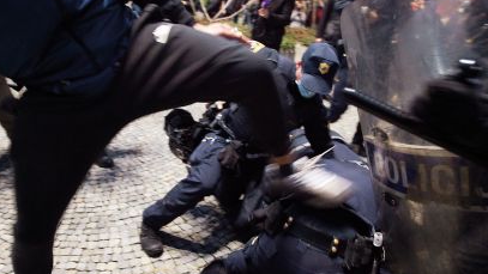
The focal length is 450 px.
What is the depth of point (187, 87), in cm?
117.0
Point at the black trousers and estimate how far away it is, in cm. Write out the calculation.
Location: (103, 116)
Edges: (17, 198), (238, 44)
Apparent span = sqrt((238 - 17)**2 + (198 - 44)**2) = 269 px
True span ~ 69.2 cm
Distance = focal length * true span / apparent span = 450 * 69.2 / 269 = 115.8 cm
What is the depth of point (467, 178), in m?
1.073
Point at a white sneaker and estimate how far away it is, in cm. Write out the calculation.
Location: (311, 183)
Edges: (266, 175), (353, 193)
Apparent span = sqrt((353 - 266)**2 + (193 - 175)**2) = 89 px
True span ~ 27.8 cm
Distance = focal length * true span / apparent span = 450 * 27.8 / 89 = 140.6 cm
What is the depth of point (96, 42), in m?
1.052
